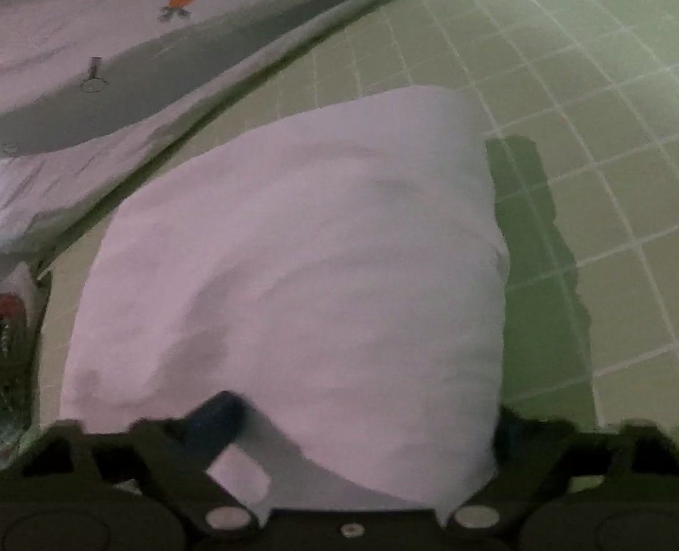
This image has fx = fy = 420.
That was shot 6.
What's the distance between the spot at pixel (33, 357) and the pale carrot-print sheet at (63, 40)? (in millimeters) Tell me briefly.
About 395 millimeters apart.

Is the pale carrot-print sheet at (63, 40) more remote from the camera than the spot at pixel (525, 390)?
yes

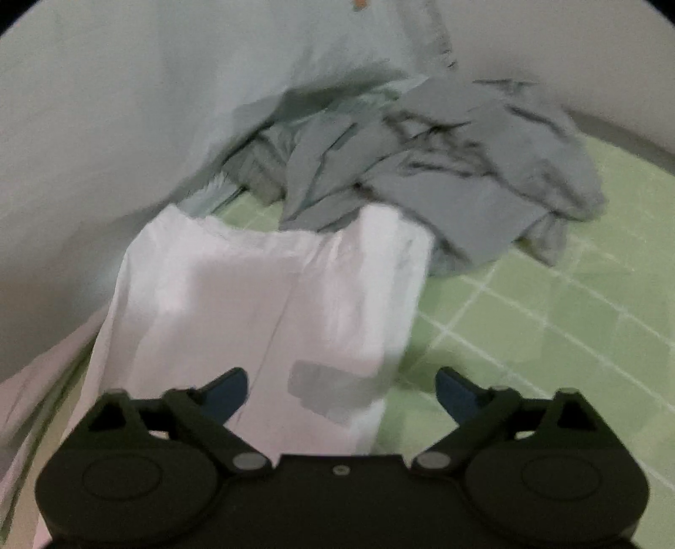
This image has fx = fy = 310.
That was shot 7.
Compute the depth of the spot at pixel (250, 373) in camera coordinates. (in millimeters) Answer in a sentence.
That's 206 millimeters.

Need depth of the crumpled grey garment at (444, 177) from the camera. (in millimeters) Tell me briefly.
225 millimeters, roughly.

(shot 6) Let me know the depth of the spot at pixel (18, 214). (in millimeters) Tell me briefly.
About 459 millimeters.

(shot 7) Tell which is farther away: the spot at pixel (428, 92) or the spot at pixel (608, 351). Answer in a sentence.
The spot at pixel (428, 92) sits farther back.

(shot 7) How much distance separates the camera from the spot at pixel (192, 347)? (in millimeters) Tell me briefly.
Looks like 241 millimeters.

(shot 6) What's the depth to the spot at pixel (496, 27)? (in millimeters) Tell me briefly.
Approximately 242 millimeters.

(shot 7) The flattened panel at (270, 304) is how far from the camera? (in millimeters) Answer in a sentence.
It's 237 millimeters away.

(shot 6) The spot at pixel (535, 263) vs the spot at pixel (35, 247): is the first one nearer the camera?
yes

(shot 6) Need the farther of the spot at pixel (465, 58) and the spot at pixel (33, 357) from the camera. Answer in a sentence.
The spot at pixel (33, 357) is further.

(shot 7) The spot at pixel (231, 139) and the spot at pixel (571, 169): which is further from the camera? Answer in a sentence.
The spot at pixel (231, 139), it's more distant.

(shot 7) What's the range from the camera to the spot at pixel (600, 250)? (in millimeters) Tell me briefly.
Approximately 166 millimeters.

